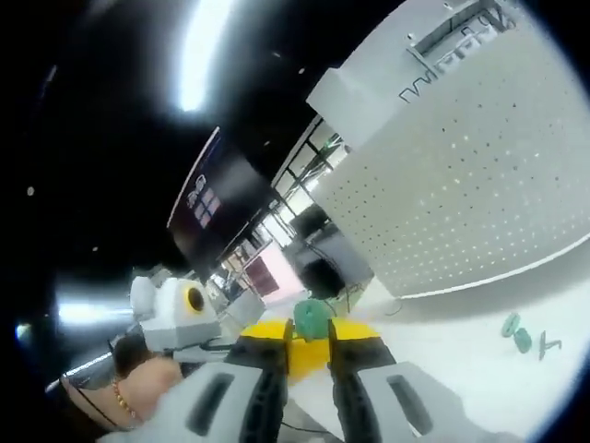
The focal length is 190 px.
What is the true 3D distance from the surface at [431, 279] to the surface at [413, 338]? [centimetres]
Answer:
Roughly 13.9 cm.
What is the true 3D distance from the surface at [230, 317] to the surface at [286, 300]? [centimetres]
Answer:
Roughly 381.8 cm.
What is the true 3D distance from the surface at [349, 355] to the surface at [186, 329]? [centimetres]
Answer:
Roughly 13.6 cm.
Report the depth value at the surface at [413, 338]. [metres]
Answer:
Roughly 0.321 m.
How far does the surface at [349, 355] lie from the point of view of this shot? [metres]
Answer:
Roughly 0.077 m.
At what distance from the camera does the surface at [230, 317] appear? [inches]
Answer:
Roughly 148.8 in.
